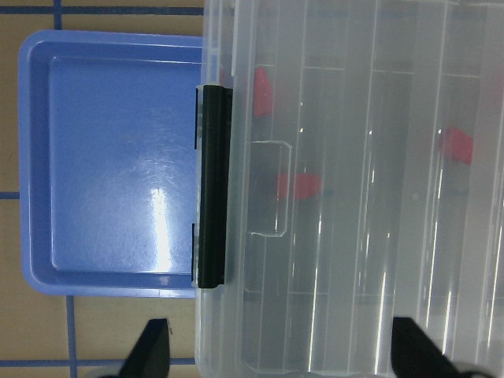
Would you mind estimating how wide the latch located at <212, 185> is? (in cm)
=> Around 2.7 centimeters, I'd say.
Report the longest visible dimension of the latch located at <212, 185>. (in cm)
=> My estimate is 17.7 centimeters.
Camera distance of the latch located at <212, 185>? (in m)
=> I'd say 0.317 meters.
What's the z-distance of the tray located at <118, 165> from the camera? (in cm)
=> The depth is 48.4 centimeters.
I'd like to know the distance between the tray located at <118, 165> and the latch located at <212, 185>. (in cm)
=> About 22.3 centimeters.
